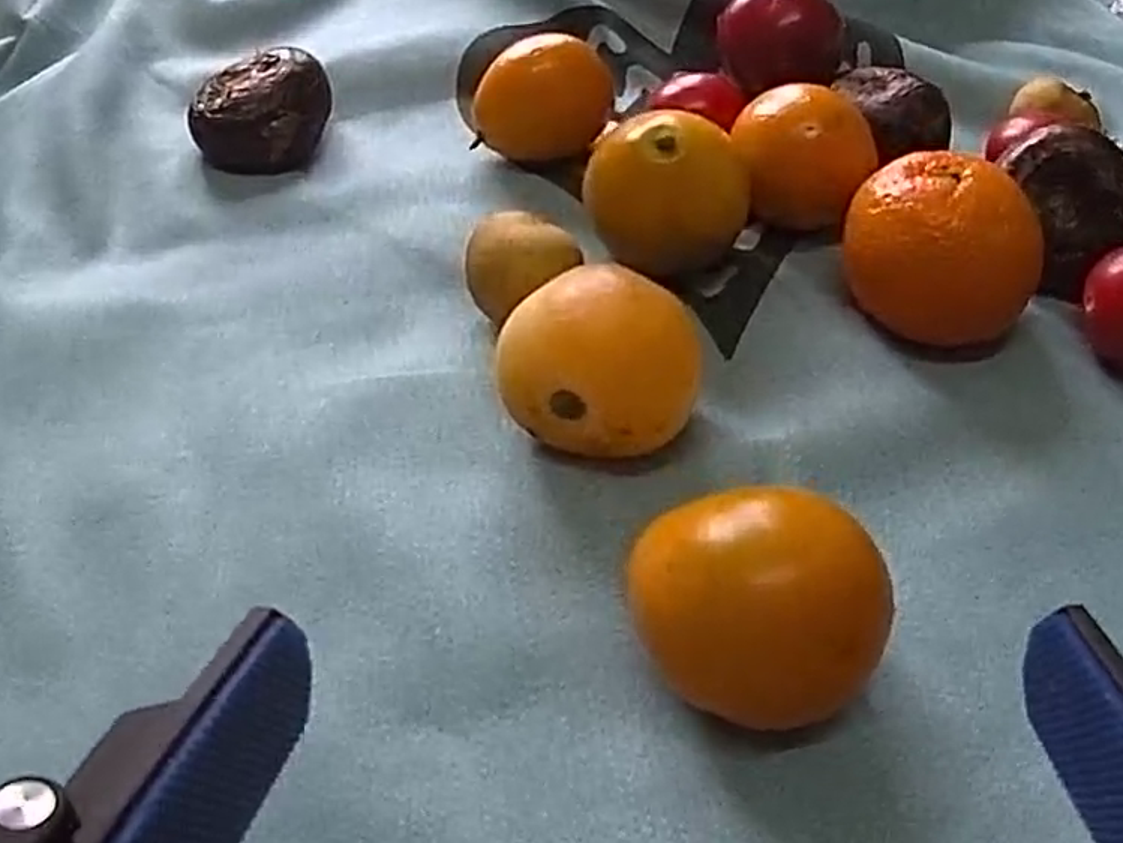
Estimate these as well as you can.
A grasp on the smooth yellow-orange fruit @ (759, 597) requires a jaw opening of about 1.5 in.
Of the big orange @ (943, 252) and the smooth yellow-orange fruit @ (759, 597), the shallower in depth is the smooth yellow-orange fruit.
The dark fruit @ (260, 117) is at a depth of 9.3 in.
